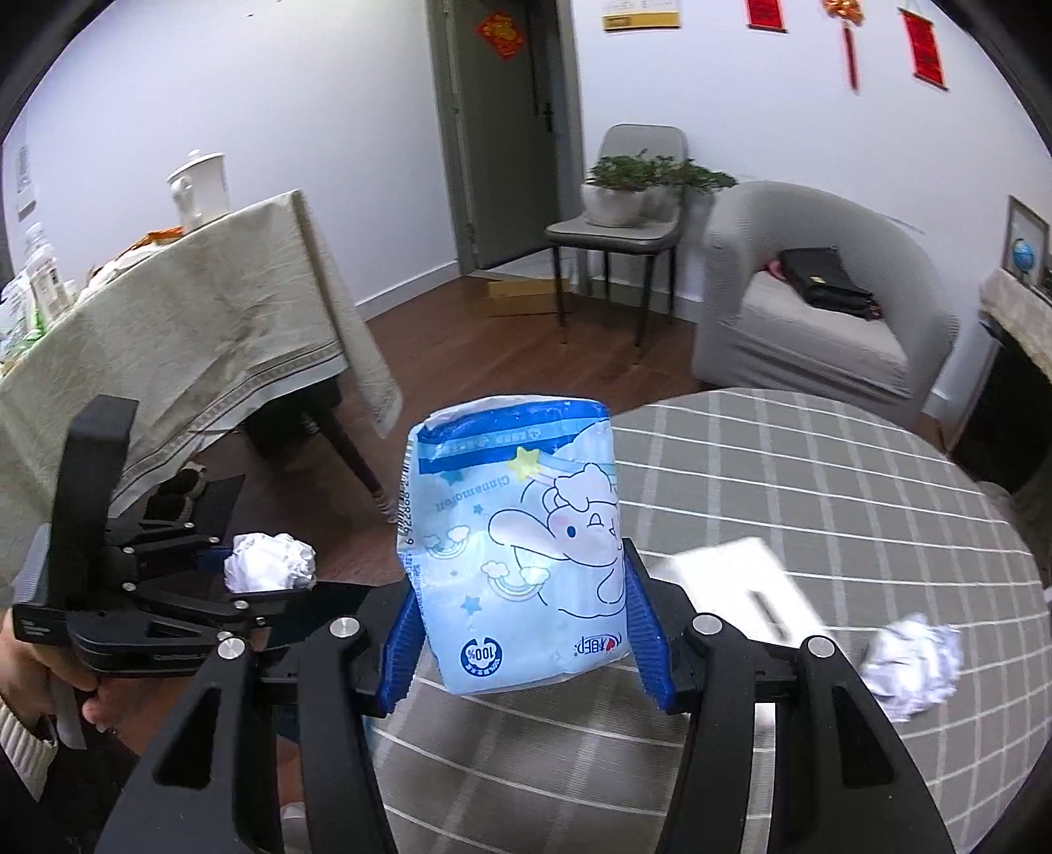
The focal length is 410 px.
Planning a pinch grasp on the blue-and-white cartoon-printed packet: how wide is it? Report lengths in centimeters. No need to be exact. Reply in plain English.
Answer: 6 cm wide.
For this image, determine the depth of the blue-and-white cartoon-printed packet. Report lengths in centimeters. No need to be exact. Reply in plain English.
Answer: 10 cm.
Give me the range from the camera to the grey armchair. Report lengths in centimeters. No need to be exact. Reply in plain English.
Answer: The grey armchair sits about 75 cm away.
